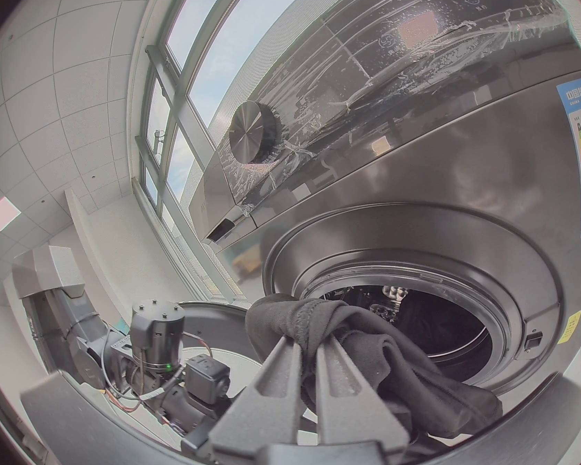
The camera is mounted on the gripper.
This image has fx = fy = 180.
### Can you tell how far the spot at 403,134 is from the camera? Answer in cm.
9.4 cm

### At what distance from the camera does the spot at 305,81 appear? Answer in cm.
11.2 cm

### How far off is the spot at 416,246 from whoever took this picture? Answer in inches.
5.2 in

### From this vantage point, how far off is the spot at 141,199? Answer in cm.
304.5 cm

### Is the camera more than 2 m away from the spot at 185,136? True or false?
false

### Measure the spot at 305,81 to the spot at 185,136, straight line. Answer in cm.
150.2 cm

